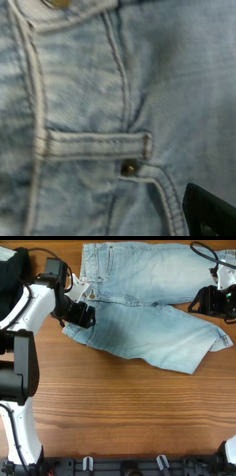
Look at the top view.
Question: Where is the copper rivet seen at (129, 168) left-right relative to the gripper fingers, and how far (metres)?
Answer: Right: 0.022 m.

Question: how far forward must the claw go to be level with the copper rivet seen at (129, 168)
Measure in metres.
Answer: Approx. 0.026 m.

